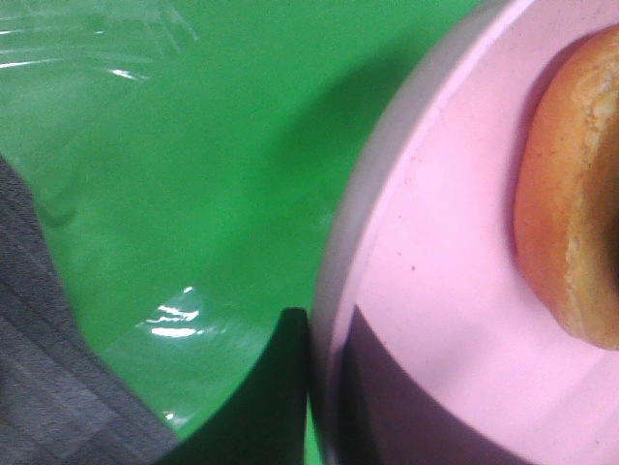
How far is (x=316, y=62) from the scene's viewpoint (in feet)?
0.71

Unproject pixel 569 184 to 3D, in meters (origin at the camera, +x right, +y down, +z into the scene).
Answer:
(0.069, -0.008, 0.129)

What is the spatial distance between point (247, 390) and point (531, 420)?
0.394 ft

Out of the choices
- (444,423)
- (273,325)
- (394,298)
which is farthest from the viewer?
(273,325)

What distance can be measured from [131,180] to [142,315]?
0.198 feet

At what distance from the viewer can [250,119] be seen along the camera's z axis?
21.0 cm

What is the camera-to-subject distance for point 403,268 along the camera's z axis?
12.7 centimetres

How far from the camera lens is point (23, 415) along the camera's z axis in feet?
2.75

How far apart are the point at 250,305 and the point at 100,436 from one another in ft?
2.76

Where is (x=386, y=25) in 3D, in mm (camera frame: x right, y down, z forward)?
(36, -88, 227)

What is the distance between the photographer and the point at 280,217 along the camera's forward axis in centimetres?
23.0

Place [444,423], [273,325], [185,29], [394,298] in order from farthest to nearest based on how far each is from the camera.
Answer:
[273,325] > [185,29] > [394,298] > [444,423]

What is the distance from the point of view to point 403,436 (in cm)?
6.6

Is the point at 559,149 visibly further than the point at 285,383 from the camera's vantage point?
Yes

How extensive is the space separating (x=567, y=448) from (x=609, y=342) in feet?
0.14

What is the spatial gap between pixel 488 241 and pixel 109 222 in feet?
0.47

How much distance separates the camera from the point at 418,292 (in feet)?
0.44

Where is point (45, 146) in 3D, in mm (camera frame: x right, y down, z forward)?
(-96, -25, 178)

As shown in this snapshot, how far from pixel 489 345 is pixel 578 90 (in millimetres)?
78

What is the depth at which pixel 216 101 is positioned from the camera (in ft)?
0.66

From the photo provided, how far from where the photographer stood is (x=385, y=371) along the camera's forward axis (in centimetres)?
8.2

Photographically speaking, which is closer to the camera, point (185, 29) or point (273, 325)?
point (185, 29)

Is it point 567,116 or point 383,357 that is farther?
point 567,116
